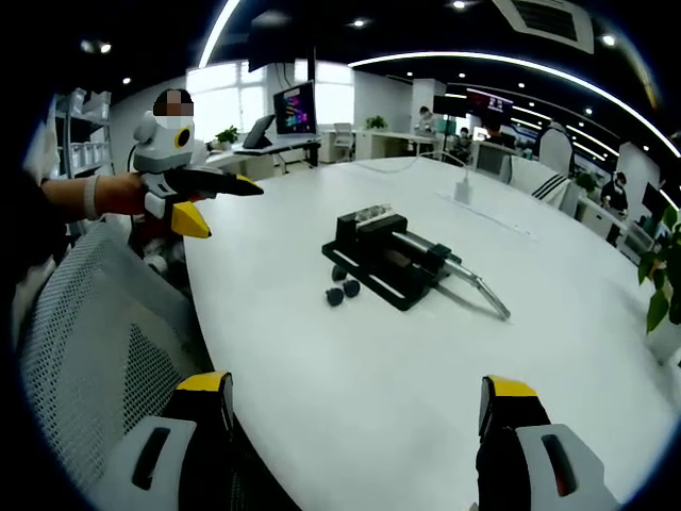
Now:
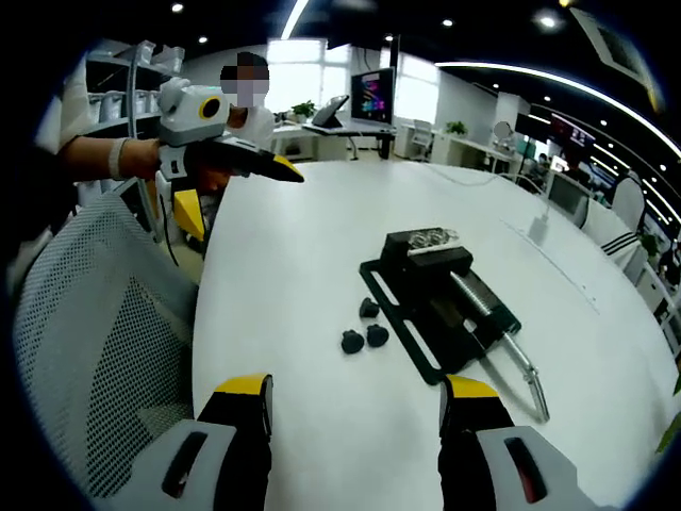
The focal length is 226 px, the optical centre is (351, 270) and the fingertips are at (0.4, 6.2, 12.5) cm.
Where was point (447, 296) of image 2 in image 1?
[394, 249]
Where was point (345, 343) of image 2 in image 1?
[330, 297]
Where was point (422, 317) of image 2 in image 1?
[381, 268]
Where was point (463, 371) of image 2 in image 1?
[423, 298]
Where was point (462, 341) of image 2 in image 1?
[415, 275]
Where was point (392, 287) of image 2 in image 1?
[351, 256]
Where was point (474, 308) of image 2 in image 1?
[416, 250]
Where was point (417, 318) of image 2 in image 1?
[377, 271]
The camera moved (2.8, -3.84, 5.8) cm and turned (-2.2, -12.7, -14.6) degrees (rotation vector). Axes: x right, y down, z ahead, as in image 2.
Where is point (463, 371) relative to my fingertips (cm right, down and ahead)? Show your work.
In image 1: (423, 298)
Lens distortion: too large to triangulate
Depth by eye ≈ 16.4 cm
Right of the camera ≈ 9.7 cm
Down from the camera ≈ 8.7 cm
Offset = (right, down, depth) - fingertips = (9.7, 8.7, 16.4) - (0.4, 6.2, 12.5) = (9.3, 2.5, 3.9) cm
Between the fingers? no
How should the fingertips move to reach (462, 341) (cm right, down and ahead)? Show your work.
In image 1: (415, 275)
Lens distortion: too large to triangulate
Depth by eye ≈ 16.1 cm
Right of the camera ≈ 9.0 cm
Down from the camera ≈ 5.7 cm
Offset = (right, down, depth) - fingertips = (9.0, 5.7, 16.1) - (0.4, 6.2, 12.5) = (8.6, -0.5, 3.6) cm
Between the fingers? no
